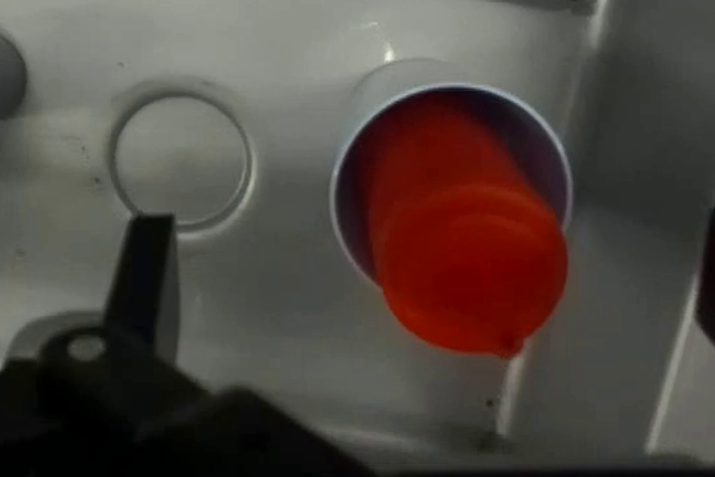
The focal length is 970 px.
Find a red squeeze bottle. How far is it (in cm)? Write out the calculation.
Pixel: (465, 233)
Edges: (379, 283), (525, 177)
Span in pixels = √((525 - 379)² + (283 - 177)²) = 180 px
True span ≈ 3.4 cm
Distance from the camera = focal length · true span / span in pixels = 970 · 3.4 / 180 = 18.3 cm
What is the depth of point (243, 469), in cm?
8.6
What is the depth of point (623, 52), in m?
0.239
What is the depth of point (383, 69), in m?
0.256
